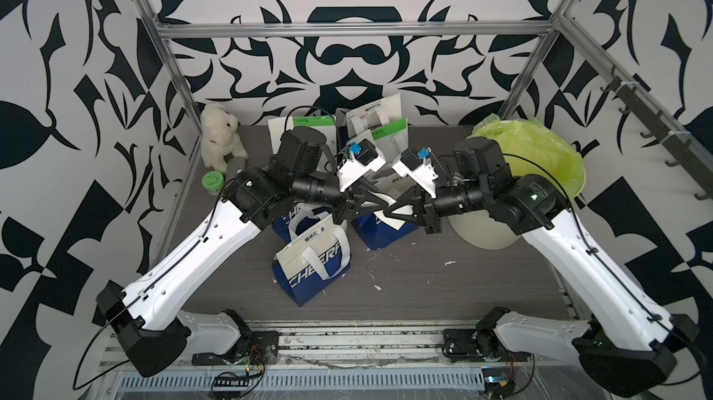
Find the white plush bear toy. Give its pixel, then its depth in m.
(220, 137), 0.979 m
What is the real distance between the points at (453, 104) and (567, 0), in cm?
45.2
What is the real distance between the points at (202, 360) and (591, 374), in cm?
76.0
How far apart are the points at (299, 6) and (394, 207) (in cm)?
67.6
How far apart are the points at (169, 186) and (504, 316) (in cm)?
101.8
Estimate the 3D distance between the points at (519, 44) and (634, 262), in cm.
69.8
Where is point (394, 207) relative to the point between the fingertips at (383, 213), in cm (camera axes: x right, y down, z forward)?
1.7, -1.4, -2.0
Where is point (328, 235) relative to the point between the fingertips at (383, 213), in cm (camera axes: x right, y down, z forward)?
-11.0, 7.1, 11.1
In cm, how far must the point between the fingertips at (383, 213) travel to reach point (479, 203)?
17.2
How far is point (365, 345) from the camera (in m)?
0.765
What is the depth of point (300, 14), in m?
0.949
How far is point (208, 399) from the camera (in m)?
0.683
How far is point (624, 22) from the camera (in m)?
0.737
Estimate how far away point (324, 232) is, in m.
0.699
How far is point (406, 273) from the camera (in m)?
0.879
